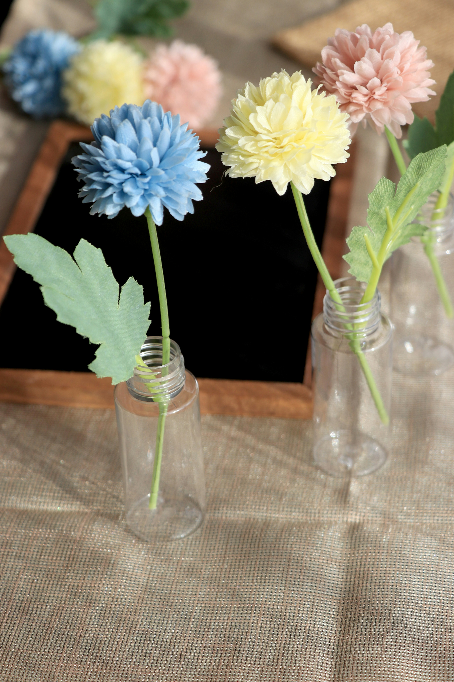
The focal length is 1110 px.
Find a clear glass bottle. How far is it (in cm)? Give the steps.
Location: (175, 445)
Edge pixels: (155, 336), (165, 539)
Apparent size = √((165 - 155)² + (539 - 336)²) = 203 px
True size ≈ 9.8 cm
Distance from the camera = focal length × true size / apparent size = 1110 × 9.8 / 203 = 53.6 cm
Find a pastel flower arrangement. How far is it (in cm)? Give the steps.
Location: (86, 281)
Edge pixels: (147, 100), (150, 506)
Apparent size = √((150 - 147)² + (506 - 100)²) = 406 px
True size ≈ 16.4 cm
Distance from the camera = focal length × true size / apparent size = 1110 × 16.4 / 406 = 44.8 cm
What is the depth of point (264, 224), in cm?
70.7
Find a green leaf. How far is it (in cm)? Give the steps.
Location: (88, 299)
Edge pixels: (27, 234), (137, 352)
Apparent size = √((137 - 27)² + (352 - 234)²) = 161 px
True size ≈ 6.9 cm
Distance from the camera = focal length × true size / apparent size = 1110 × 6.9 / 161 = 47.6 cm
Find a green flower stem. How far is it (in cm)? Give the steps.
Location: (165, 357)
Edge pixels: (149, 210), (155, 507)
Apparent size = √((155 - 149)² + (507 - 210)²) = 297 px
True size ≈ 13.1 cm
Distance from the camera = focal length × true size / apparent size = 1110 × 13.1 / 297 = 49.0 cm
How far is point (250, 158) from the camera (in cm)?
44.9
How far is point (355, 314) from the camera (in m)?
0.52
